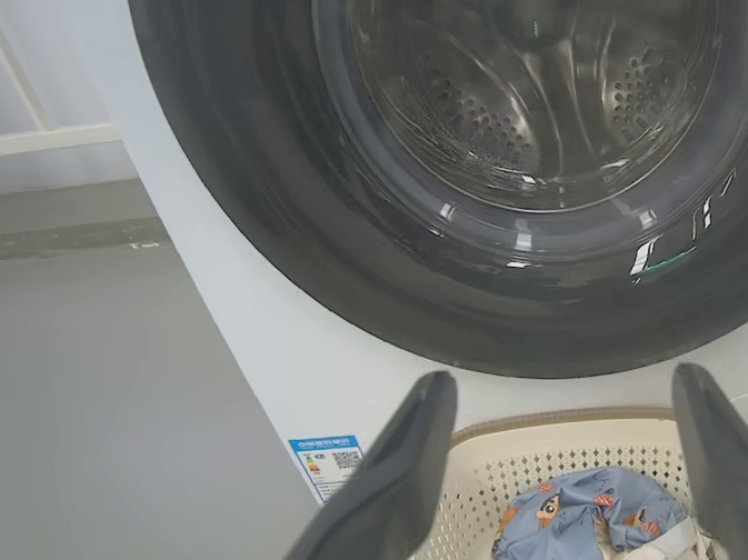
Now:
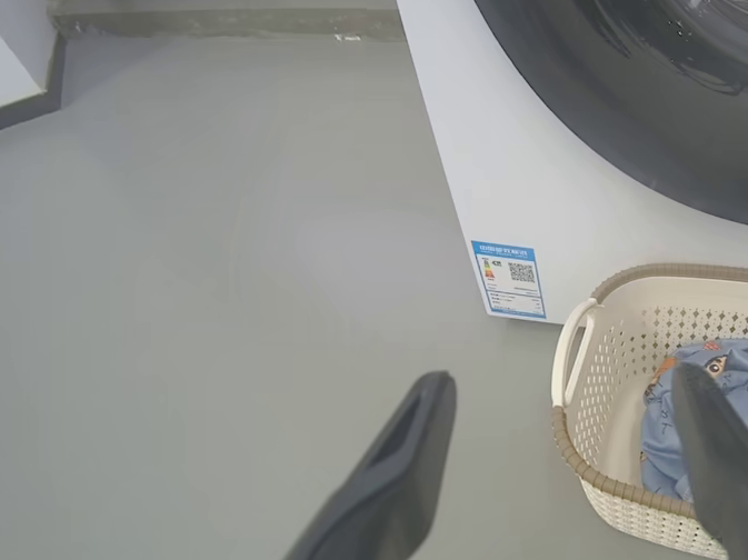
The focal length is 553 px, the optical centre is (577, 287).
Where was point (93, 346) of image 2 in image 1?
out of view
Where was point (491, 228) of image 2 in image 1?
[308, 425]
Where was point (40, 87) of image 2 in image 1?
out of view
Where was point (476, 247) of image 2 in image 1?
[295, 445]
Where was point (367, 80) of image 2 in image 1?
[172, 285]
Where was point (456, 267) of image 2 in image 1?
[285, 467]
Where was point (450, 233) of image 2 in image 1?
[276, 432]
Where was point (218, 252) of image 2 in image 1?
out of view
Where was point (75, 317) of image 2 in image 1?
out of view
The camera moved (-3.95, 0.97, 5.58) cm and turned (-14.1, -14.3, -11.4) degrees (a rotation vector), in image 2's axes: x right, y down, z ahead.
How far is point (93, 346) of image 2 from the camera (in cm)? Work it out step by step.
In image 1: out of view, so can't triangulate
Estimated depth ≈ 65.0 cm
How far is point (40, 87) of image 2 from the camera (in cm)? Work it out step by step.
In image 1: out of view, so can't triangulate
Estimated depth ≈ 102.6 cm
